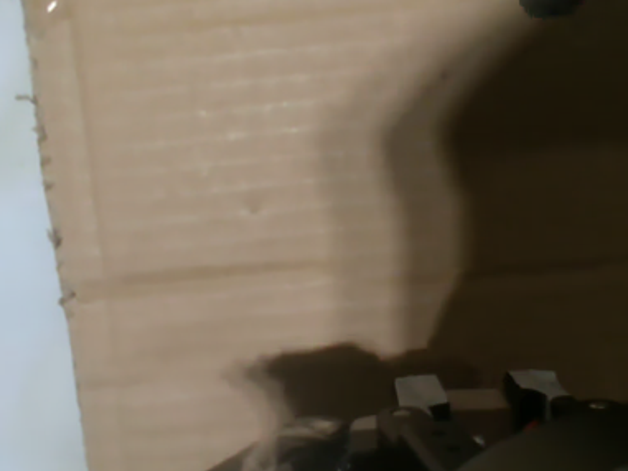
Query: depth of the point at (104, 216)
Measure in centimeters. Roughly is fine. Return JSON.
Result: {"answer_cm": 23}
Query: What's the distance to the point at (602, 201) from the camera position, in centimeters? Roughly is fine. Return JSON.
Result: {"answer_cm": 23}
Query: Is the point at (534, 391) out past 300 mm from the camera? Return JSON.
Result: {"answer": false}
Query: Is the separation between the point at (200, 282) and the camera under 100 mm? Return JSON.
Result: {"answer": false}
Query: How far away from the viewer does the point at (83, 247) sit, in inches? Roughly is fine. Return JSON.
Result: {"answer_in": 9}
